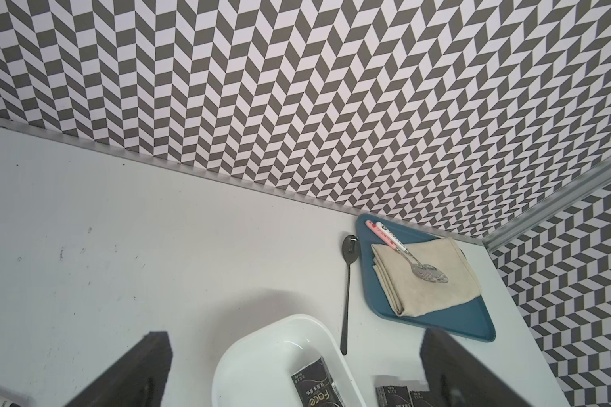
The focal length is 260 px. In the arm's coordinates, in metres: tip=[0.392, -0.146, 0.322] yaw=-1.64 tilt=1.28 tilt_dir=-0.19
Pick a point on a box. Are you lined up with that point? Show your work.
Box: pixel (250, 348)
Going straight down, the gripper lands: below the image
Error right in the image ≈ 0.073 m
Error up in the image ≈ 0.069 m
Image right, in the arm's axes = (cos(yaw), sin(yaw)) = (cos(-1.64), sin(-1.64)) = (-0.069, -0.998)
Image up, in the arm's axes = (-sin(yaw), cos(yaw)) = (0.998, -0.069)
Move = error right * image right + error up * image up = 0.073 * (-0.069, -0.998) + 0.069 * (0.998, -0.069) = (0.064, -0.078) m
New position = tip + move = (0.392, -0.146) + (0.064, -0.078) = (0.456, -0.224) m
Distance to move = sqrt(0.064^2 + (-0.078)^2) = 0.101 m
Lined up (within 0.02 m)? 0.101 >= 0.02, so no
